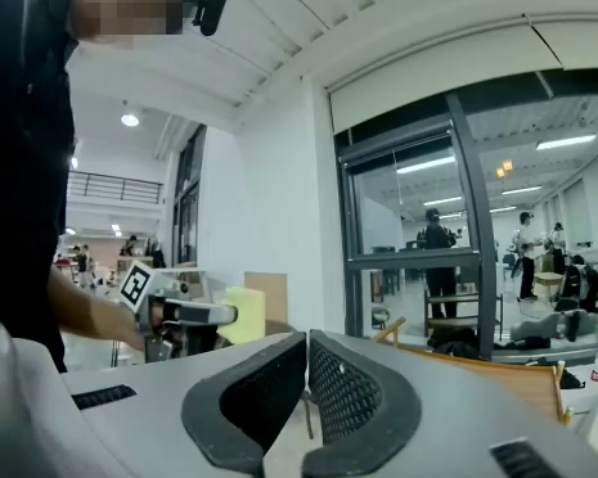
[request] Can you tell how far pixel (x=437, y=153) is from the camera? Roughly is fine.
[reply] Pixel (x=437, y=153) sits about 106 centimetres away.
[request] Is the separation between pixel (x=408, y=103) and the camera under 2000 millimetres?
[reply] Yes.
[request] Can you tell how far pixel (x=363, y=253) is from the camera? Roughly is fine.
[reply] It's roughly 145 centimetres from the lens.
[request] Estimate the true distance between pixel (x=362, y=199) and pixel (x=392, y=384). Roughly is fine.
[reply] Roughly 154 centimetres.
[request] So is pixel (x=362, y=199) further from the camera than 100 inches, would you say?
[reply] No.
